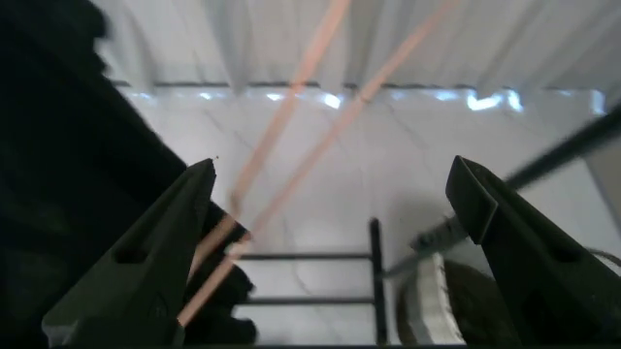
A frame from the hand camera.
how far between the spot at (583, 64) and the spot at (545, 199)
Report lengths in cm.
56.0 centimeters.
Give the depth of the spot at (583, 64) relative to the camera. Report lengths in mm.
1219 millimeters.
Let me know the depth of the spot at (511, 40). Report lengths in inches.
43.0 inches.
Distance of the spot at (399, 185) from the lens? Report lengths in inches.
46.6 inches.
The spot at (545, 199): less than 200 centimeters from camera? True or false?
True.
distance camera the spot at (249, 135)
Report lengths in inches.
49.7 inches.
